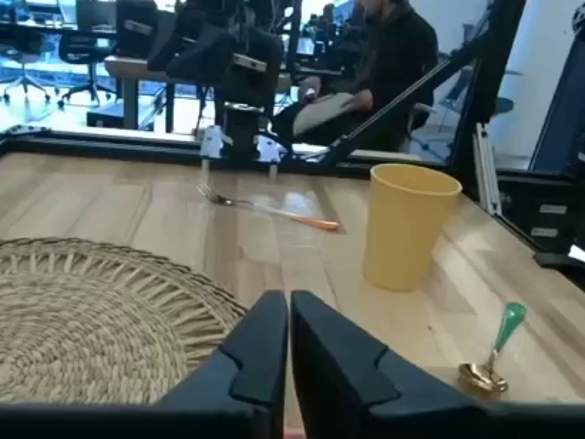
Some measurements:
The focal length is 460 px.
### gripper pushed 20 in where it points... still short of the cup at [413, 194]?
nope

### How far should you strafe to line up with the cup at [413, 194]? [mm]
Estimate: 129 mm right.

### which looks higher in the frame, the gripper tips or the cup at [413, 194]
The cup at [413, 194] is higher in the frame.

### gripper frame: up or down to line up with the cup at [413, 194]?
Shift down.

